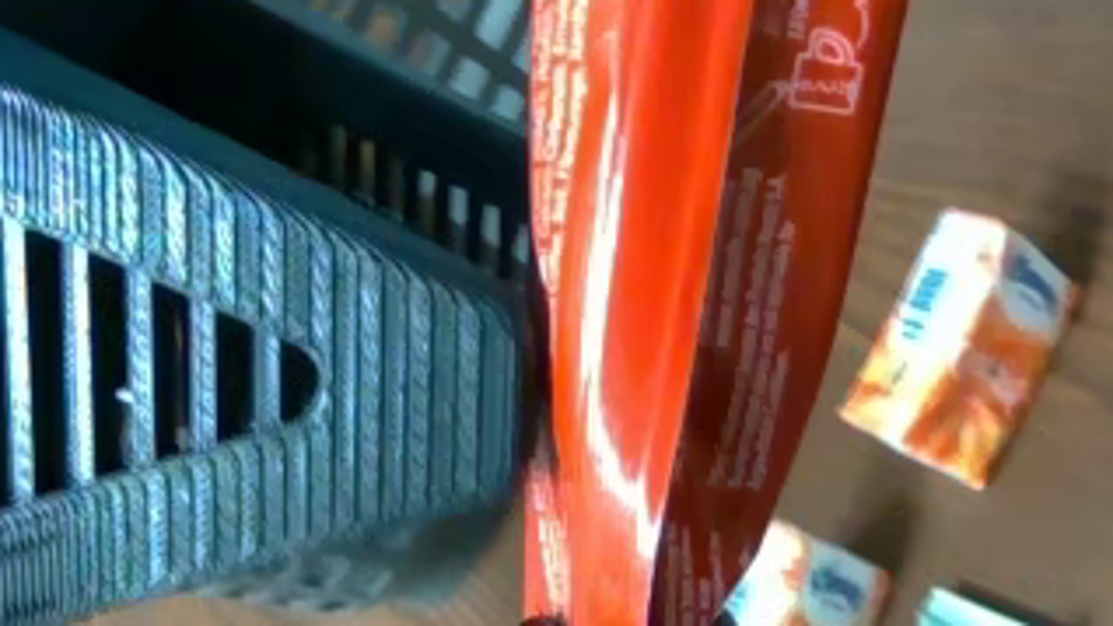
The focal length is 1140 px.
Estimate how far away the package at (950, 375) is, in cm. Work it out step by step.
True size ≈ 7.2 cm
Endpoints: (911, 452), (1022, 238)
Apparent size = √((1022 - 911)² + (452 - 238)²) = 241 px
Depth = focal length × true size / apparent size = 1140 × 7.2 / 241 = 34.1 cm
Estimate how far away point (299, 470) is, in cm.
8.1
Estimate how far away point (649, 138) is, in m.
0.07
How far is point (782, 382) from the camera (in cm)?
7.9
